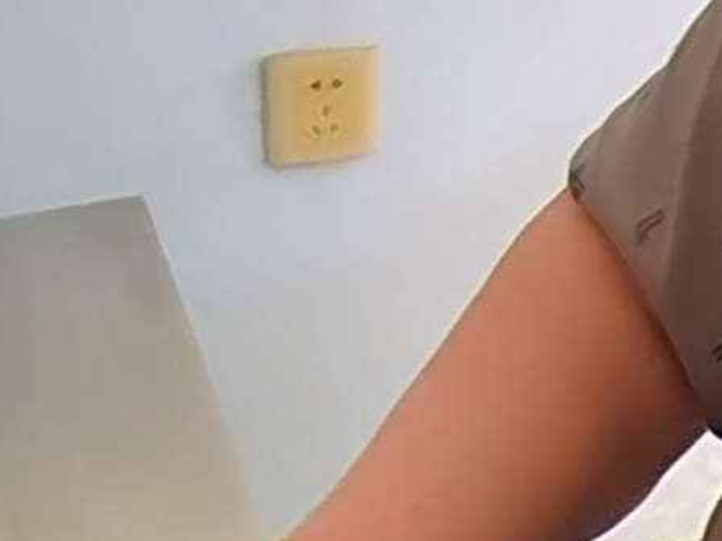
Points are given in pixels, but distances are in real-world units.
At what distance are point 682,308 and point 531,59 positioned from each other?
1.976 feet

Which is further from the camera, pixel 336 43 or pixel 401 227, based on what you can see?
pixel 401 227

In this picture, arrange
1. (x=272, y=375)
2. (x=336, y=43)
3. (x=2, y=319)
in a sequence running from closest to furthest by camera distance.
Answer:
(x=2, y=319)
(x=336, y=43)
(x=272, y=375)

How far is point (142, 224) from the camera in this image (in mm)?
528

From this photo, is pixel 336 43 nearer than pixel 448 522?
No

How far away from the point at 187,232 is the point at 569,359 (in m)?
0.53

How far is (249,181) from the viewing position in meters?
0.87

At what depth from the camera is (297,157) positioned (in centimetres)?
87.7

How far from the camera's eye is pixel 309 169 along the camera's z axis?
86.7 centimetres

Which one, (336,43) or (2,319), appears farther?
(336,43)

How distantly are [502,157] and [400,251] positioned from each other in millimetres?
123

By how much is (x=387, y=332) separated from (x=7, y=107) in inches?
15.19

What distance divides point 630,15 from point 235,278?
1.307 ft

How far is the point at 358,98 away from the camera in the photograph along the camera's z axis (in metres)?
0.86

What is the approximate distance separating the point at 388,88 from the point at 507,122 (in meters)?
0.13

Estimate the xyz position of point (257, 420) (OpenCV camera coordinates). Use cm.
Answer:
(-8.0, 11.7, 89.7)

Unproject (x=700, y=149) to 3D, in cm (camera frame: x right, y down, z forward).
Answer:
(9.3, -3.3, 31.4)

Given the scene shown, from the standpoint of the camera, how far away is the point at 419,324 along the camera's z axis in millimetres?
945

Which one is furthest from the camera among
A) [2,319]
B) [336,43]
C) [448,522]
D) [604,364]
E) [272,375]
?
[272,375]

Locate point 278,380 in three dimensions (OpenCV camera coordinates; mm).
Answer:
(-64, 86, 895)

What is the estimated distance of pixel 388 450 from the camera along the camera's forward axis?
1.041 ft

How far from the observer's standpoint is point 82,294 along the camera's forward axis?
50.0 centimetres

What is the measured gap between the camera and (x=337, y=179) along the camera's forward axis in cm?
87.3
